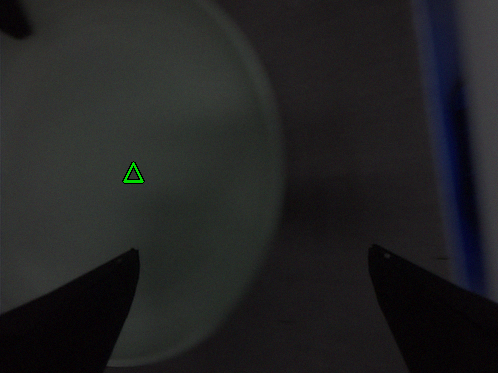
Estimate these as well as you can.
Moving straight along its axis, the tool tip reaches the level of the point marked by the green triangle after 8.6 centimetres.
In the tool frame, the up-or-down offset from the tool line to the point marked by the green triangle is 0.6 centimetres up.
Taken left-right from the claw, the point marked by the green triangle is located 7.2 centimetres to the left.
